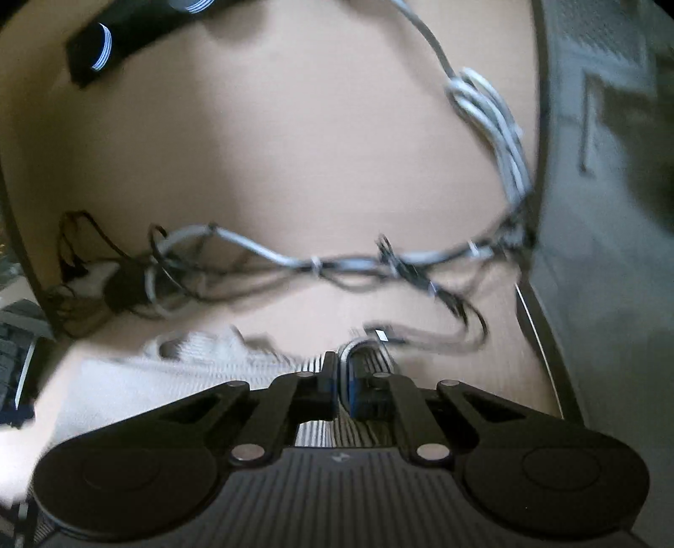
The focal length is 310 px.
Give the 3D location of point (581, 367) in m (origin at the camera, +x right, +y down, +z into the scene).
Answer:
(0.145, 0.049, 0.151)

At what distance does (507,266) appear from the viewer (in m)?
0.29

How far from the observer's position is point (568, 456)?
0.153 feet

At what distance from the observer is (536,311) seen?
0.713 feet

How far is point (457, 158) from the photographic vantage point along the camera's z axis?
0.26m

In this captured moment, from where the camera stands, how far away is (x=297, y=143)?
0.28 meters

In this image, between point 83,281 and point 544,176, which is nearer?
point 544,176

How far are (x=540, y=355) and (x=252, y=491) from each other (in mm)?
241

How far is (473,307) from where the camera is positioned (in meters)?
0.27

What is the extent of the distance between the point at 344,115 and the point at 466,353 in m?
0.23

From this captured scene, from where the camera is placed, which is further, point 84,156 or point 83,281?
point 83,281

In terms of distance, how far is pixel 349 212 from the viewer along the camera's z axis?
0.31 m

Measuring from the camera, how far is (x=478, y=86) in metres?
0.20

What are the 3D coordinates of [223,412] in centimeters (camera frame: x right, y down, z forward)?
(-2.9, 3.0, 7.0)

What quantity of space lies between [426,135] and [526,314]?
178 millimetres

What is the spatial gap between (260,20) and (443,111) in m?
0.19

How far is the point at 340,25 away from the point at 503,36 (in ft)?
0.46

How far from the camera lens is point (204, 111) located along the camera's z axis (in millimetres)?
265

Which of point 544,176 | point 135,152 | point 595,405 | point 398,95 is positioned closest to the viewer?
point 595,405

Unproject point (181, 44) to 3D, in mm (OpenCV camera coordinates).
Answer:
(-163, -244, 218)

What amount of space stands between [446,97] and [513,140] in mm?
68

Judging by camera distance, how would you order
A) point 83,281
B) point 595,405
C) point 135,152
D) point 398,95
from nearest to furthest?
point 595,405 < point 398,95 < point 135,152 < point 83,281

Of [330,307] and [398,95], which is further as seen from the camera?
[330,307]
